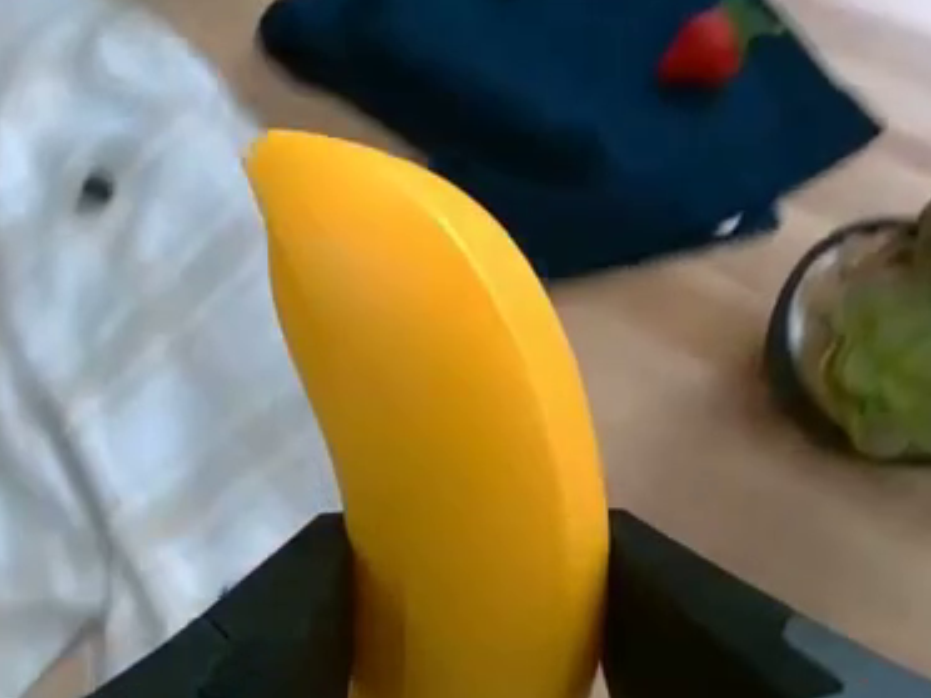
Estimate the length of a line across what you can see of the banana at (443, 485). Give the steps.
Actual size ≈ 2.8 cm
Opposite edges: (345, 497), (598, 467)
Size in the image = √((598 − 345)² + (497 − 467)²) = 255 px
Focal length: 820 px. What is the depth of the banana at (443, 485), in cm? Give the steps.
Distance from the camera = focal length × actual size ÷ size in the image = 820 × 2.8 ÷ 255 = 9.0 cm
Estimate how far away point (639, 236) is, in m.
0.38
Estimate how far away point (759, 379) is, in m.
0.37
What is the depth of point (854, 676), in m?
0.06
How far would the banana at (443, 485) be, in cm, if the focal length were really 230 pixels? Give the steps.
Distance from the camera = focal length × actual size ÷ size in the image = 230 × 2.8 ÷ 255 = 2.5 cm
